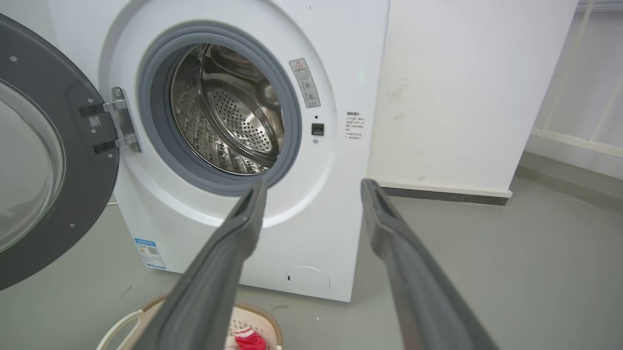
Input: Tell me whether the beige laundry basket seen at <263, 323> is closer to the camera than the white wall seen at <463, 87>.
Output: yes
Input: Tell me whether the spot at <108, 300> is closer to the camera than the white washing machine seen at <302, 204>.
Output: no
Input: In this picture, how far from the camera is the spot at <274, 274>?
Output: about 61.9cm
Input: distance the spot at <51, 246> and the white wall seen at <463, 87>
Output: about 121.8cm
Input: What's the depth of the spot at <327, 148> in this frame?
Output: about 45.0cm
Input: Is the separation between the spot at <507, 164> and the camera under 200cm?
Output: yes
